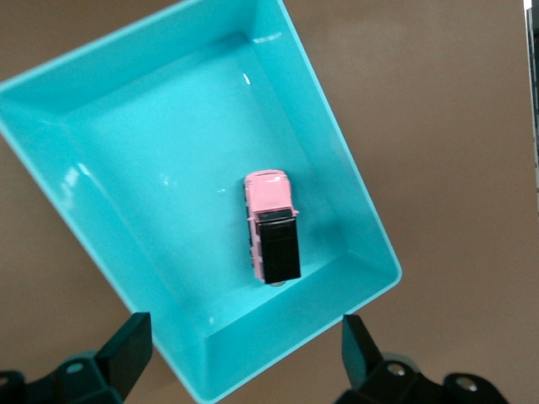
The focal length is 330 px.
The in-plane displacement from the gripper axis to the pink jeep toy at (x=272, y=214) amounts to 1.4 cm to the right and 2.5 cm up.
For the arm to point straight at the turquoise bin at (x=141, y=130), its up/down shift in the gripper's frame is 11.7 cm up.
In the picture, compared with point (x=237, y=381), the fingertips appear higher.
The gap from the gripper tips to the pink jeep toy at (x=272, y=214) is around 20.3 cm.
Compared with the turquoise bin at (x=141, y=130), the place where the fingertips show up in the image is lower.
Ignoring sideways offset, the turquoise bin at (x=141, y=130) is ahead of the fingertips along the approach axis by 20.4 cm.
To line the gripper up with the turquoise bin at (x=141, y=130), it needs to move 12.9 cm to the left.
